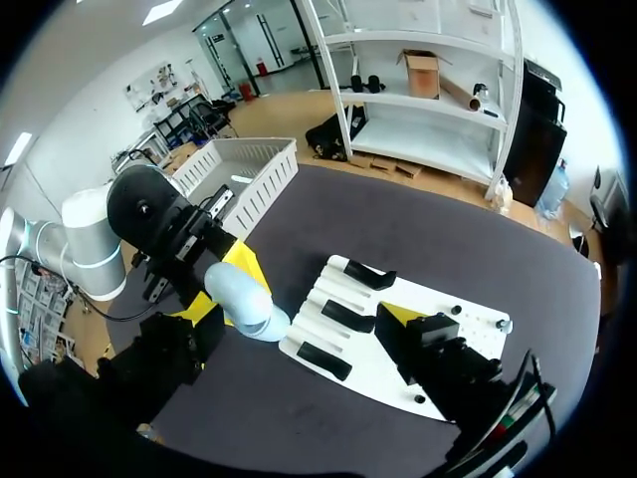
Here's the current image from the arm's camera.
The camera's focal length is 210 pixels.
Prompt: Give the depth of the stands at <348, 316> relative to the camera. No need to be exact. Use a full sentence.
Response: The estimated depth of the stands at <348, 316> from the camera is 232 mm.

Prompt: Give me the depth of the basket at <250, 164>. No need to be exact. Use a full sentence.
Response: From where the picture was taken, the basket at <250, 164> is about 545 mm away.

Prompt: closer to camera: the board at <358, 371> or the earbud case at <244, 300>? Use a full sentence.
Response: The board at <358, 371> and the earbud case at <244, 300> differ in depth, and the closer of them is the earbud case.

Prompt: distance camera the point at <296, 242>
No need to be exact. Use a full sentence.
Response: The image puts the point at <296, 242> at a depth of 354 mm.

Prompt: How far is the point at <293, 363> from where the picture was taken? No need to be exact. Use a full sentence.
Response: In camera coordinates, the point at <293, 363> has a depth of 240 mm.

Prompt: What's the depth of the point at <175, 263> in this frame? No need to be exact. Use a full sentence.
Response: From the viewpoint of this photo, the point at <175, 263> is 163 mm away.

